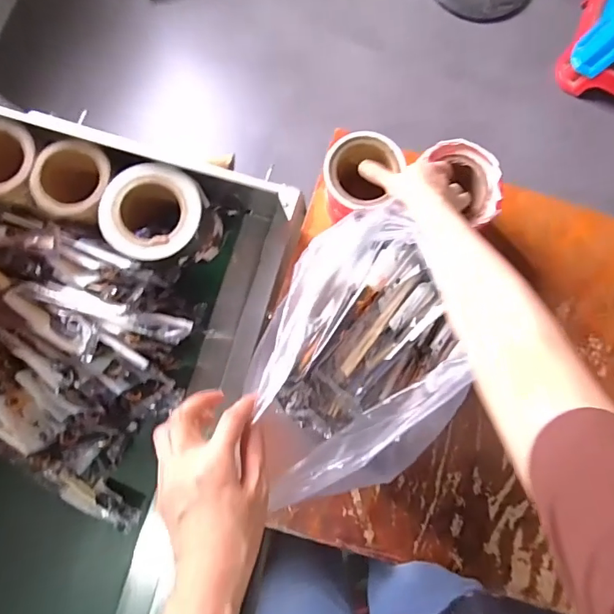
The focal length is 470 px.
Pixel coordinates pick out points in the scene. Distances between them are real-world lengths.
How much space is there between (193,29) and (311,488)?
5.103 feet

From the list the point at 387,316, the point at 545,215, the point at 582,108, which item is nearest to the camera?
the point at 387,316

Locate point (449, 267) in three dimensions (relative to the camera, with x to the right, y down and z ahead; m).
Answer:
(0.133, -0.038, 0.419)

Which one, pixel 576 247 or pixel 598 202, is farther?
pixel 598 202

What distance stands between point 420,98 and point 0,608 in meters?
1.577

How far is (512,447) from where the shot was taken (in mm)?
312

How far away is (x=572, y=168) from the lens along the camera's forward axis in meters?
1.608

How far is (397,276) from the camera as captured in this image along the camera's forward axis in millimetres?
525

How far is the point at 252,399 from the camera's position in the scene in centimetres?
40.1

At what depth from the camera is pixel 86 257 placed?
2.070ft

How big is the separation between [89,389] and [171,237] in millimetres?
224

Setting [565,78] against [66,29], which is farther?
[66,29]

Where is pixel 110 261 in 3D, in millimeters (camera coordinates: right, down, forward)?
(-248, -63, 633)

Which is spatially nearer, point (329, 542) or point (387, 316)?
point (387, 316)

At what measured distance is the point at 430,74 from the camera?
146.7 centimetres

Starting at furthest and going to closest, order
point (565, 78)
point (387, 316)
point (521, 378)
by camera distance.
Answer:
1. point (565, 78)
2. point (387, 316)
3. point (521, 378)

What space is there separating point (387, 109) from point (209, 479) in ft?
4.698

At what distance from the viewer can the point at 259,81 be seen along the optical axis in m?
1.487

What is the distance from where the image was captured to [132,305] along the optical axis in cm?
67.5

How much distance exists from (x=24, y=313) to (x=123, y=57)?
116.6 cm

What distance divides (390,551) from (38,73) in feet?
5.384

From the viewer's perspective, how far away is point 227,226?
73.0cm

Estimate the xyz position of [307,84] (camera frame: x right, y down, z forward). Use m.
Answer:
(0.003, -0.720, 1.454)
